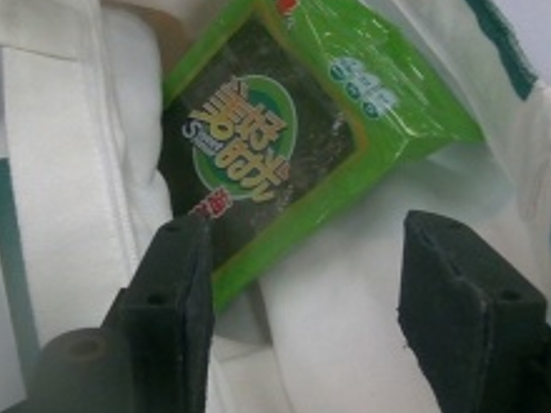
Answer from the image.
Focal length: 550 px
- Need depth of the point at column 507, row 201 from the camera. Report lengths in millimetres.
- 195 millimetres
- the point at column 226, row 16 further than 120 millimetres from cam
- yep
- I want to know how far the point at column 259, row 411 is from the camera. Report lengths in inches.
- 7.3 inches
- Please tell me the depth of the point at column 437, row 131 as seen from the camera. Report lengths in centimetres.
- 17.4 centimetres
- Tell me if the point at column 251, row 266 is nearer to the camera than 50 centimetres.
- yep
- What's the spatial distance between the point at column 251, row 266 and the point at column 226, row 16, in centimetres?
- 10.5 centimetres
